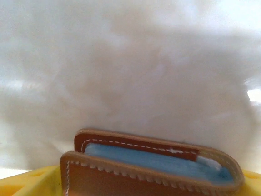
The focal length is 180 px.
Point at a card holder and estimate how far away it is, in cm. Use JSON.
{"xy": [150, 181], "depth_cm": 7.1}
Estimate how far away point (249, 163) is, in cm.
9.2
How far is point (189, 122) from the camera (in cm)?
8.1
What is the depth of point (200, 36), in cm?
6.3
